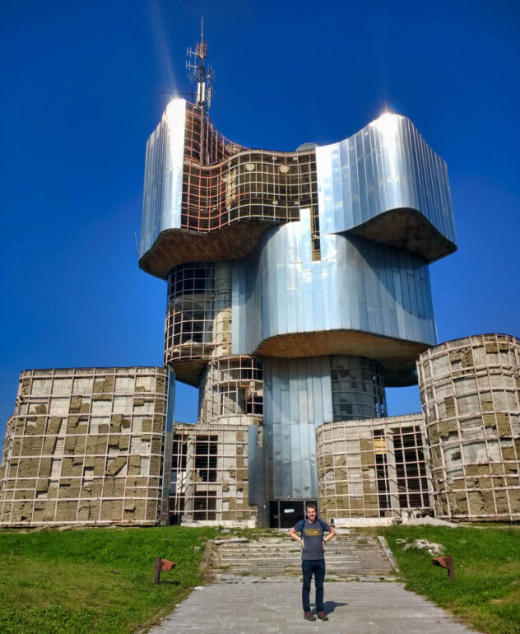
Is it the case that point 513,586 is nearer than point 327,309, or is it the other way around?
point 513,586

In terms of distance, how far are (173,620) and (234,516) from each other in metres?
35.3

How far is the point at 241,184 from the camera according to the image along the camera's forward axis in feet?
189

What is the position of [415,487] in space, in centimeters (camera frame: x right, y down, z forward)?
(1143, 1246, 4297)

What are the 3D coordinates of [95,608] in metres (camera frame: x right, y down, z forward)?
(-3.71, 6.56, 13.17)

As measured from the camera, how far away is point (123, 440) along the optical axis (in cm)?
3916

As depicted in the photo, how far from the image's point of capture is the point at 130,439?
39.2 meters

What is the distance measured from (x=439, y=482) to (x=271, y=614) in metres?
25.2

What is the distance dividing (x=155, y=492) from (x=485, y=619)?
29374mm

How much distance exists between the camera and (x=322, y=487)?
46.6 metres

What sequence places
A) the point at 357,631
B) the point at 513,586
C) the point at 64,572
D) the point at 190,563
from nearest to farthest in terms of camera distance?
the point at 357,631
the point at 513,586
the point at 64,572
the point at 190,563

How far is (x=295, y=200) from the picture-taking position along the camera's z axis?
188 ft

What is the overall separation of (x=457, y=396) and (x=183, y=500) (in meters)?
23.5

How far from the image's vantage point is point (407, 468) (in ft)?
142

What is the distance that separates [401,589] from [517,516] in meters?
17.7

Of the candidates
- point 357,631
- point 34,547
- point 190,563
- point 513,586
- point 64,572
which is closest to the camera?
point 357,631

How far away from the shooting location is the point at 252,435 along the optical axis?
49.9 meters

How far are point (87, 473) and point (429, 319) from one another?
111 ft

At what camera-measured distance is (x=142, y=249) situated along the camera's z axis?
6053 centimetres

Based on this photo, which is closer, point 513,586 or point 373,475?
point 513,586

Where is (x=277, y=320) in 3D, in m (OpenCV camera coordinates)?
(1.59, 0.33, 52.59)

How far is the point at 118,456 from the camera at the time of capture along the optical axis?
127ft

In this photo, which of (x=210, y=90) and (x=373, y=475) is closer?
(x=373, y=475)
